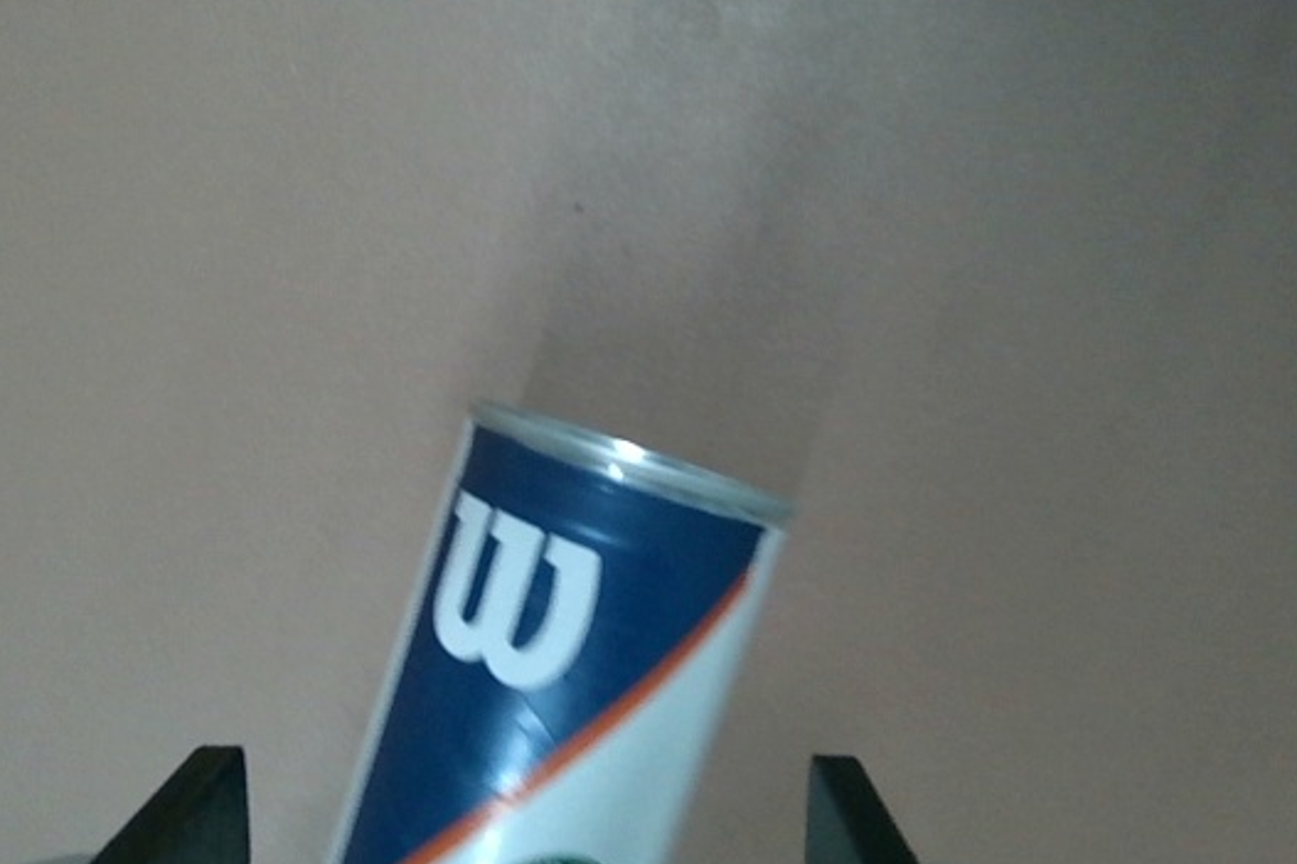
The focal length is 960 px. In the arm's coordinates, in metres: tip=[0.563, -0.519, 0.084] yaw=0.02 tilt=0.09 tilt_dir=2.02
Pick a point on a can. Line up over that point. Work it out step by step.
Can: at (594, 567)
Going straight down, the gripper lands at: (538, 772)
Error right in the image: about 0.011 m
Error up in the image: about 0.040 m
Image right, in the arm's axes = (cos(yaw), sin(yaw)) = (cos(0.02), sin(0.02)) = (1.000, 0.020)
Image up, in the arm's axes = (-sin(yaw), cos(yaw)) = (-0.020, 1.000)
Move = error right * image right + error up * image up = 0.011 * (1.000, 0.020) + 0.040 * (-0.020, 1.000) = (0.010, 0.040) m
Target = tip + move = (0.563, -0.519) + (0.010, 0.040) = (0.573, -0.479) m
Length of the move = sqrt(0.010^2 + 0.040^2) = 0.041 m
Lined up before moving (within 0.02 m)? 0.041 >= 0.02, so no
